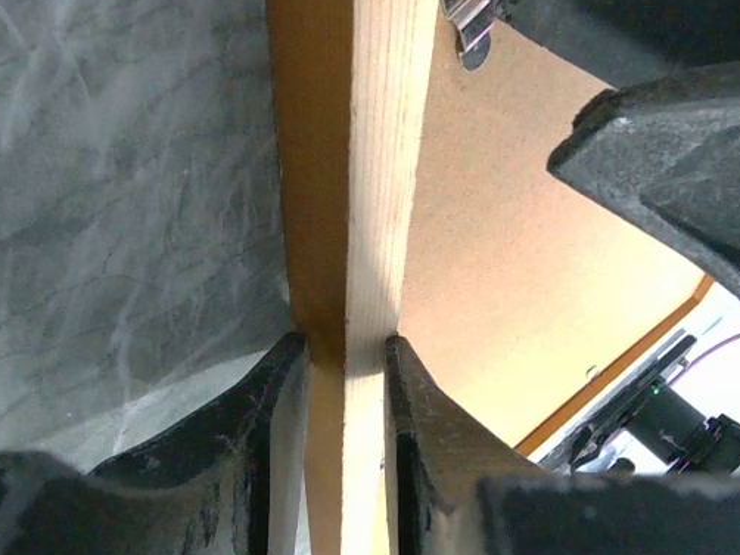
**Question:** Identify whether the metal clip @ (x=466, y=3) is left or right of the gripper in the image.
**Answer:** Should be right.

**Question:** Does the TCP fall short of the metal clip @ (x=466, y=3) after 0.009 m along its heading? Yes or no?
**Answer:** yes

